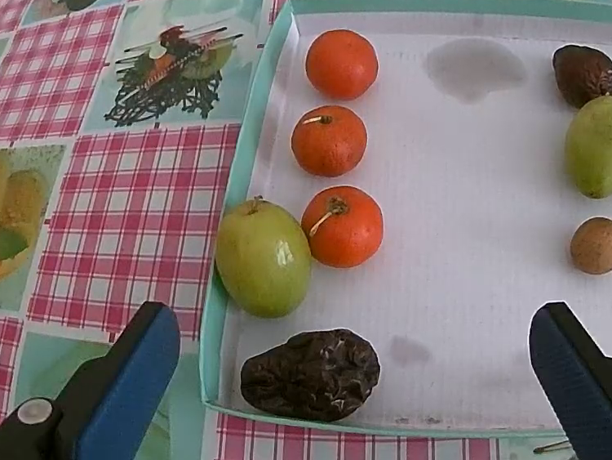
The distance between the lens and the tray at column 477, row 199 is 237 mm.
The z-distance from the camera to the tangerine at column 342, row 222 is 206 mm.
A gripper closing on the green pear at column 264, row 262 needs an opening of about 38 mm.
From the lens, the green pear at column 264, row 262 is about 189 mm away.
